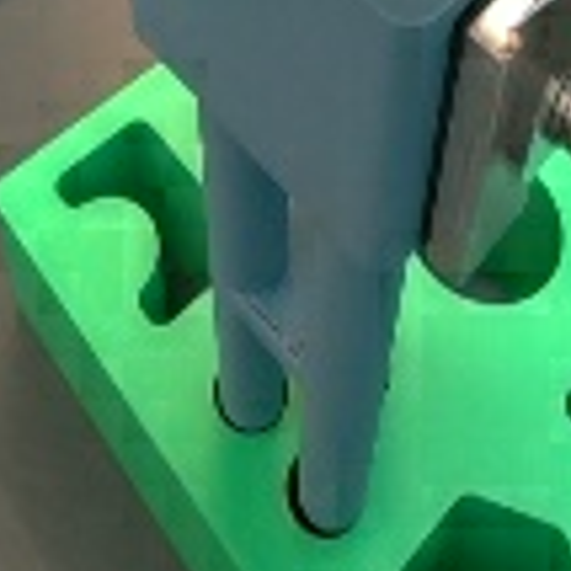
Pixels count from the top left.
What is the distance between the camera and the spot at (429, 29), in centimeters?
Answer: 10.9
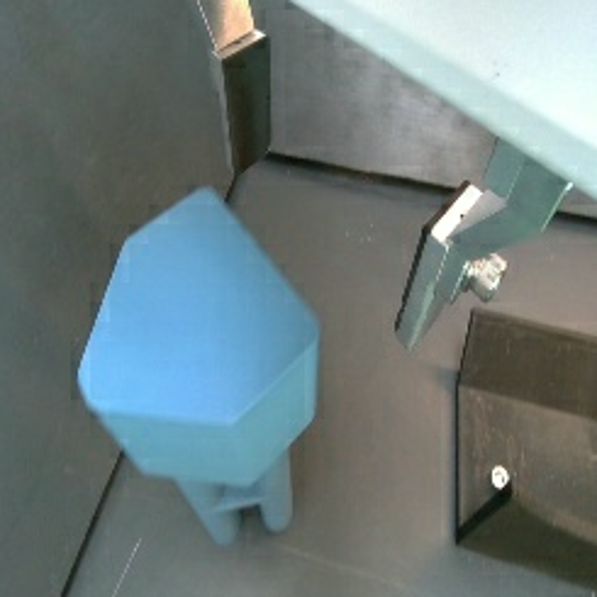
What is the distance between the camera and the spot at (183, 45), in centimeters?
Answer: 34.1
